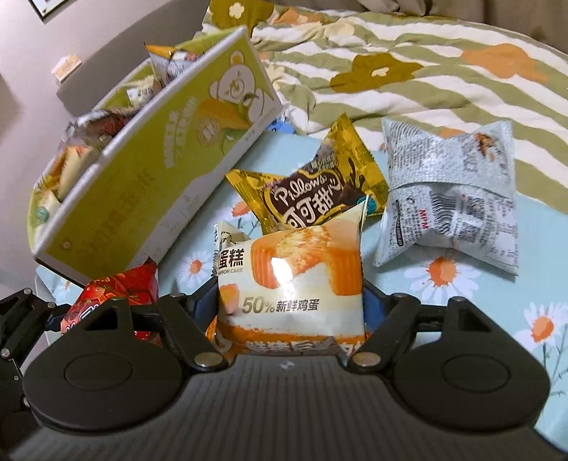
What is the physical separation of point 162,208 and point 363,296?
0.640ft

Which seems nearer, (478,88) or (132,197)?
(132,197)

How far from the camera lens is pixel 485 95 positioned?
42.1 cm

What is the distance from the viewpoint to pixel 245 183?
19.6 centimetres

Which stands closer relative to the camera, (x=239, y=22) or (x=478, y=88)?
(x=478, y=88)

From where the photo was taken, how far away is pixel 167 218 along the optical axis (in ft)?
0.78

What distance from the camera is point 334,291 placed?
4.11 inches

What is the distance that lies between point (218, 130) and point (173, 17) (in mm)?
1370

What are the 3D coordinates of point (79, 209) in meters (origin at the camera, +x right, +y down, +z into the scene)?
(-0.156, -0.014, 0.161)

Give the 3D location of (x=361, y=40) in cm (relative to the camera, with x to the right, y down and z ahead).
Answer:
(26.1, -63.3, 70.5)

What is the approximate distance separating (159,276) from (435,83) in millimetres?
645

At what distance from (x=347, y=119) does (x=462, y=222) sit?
11.5 centimetres

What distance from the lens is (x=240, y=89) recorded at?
242 millimetres

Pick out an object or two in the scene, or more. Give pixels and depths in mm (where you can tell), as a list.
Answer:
- striped quilt [427,68]: 509 mm
- red bag [115,291]
- daisy sheet [499,303]: 134 mm
- grey print packet [452,198]: 133 mm

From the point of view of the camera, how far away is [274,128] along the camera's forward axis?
1.872ft

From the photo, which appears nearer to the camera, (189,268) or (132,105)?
(189,268)

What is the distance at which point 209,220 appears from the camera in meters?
0.27

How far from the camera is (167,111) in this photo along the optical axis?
189mm
